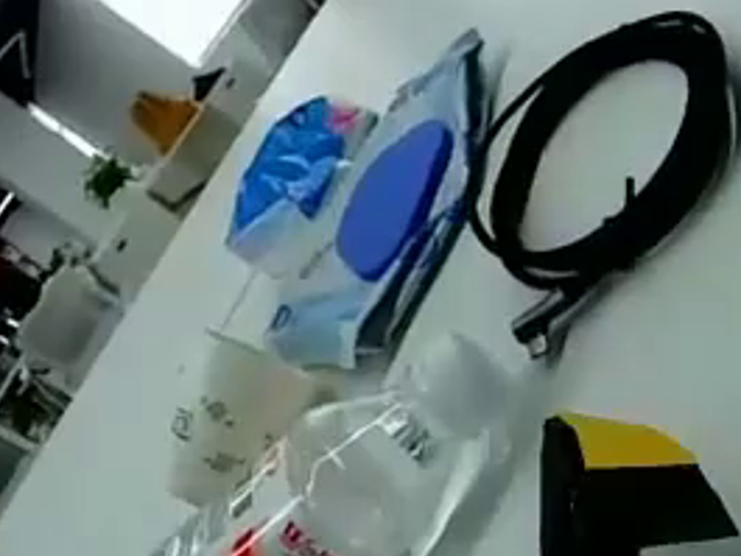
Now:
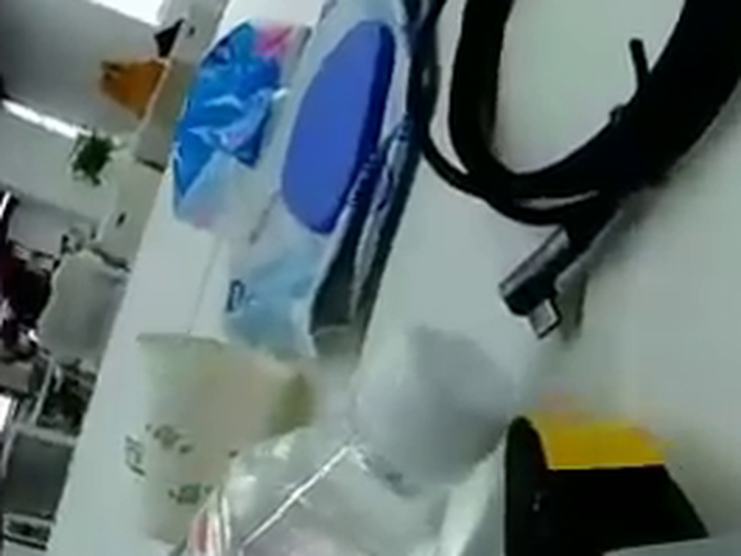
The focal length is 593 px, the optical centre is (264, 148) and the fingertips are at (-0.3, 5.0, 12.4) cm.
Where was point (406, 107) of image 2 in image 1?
[459, 194]
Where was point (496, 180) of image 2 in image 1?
[517, 253]
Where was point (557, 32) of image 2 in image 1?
[578, 162]
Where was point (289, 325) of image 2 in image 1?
[338, 340]
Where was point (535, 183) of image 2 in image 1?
[544, 258]
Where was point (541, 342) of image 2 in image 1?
[533, 361]
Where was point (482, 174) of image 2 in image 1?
[509, 247]
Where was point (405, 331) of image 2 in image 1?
[450, 334]
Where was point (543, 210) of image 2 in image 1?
[546, 279]
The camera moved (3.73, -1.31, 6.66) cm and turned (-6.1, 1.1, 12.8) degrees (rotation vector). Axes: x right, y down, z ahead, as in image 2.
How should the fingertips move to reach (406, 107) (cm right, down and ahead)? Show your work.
Same point in image 1: (459, 194)
Lens distortion: too large to triangulate
Depth by eye ~ 23.5 cm
Right of the camera ~ 5.8 cm
Down from the camera ~ -1.7 cm
From the fingertips = (right, down, depth) - fingertips = (5.8, -1.7, 23.5) - (-0.3, 5.0, 12.4) = (6.1, -6.7, 11.1) cm
Would the fingertips close on that exact spot? no
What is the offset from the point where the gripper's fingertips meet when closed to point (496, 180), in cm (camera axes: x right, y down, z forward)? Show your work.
Same point in image 1: (517, 253)
Lens distortion: significant, but it mostly cancels in the depth
Corrected for the turn = (517, 253) rotated by (6.1, -1.1, -12.8) degrees = (511, 133)
Parallax in y = 133 - 180 = -47 px
Pixels from centre = 133 - 148 = -15 px
Depth = (focal length * move down - pixels from centre * move ahead) / parallax = (593 * (-1.31) - (-15) * 6.66) / (-47) = (-776.83 - (-99.9)) / (-47) = -676.93 / (-47) = 14.4 cm
Right of the camera ~ 6.0 cm
Down from the camera ~ 0.8 cm
From the fingertips = (right, down, depth) - fingertips = (6.0, 0.8, 14.4) - (-0.3, 5.0, 12.4) = (6.3, -4.2, 2.0) cm
Would the fingertips close on that exact spot? no
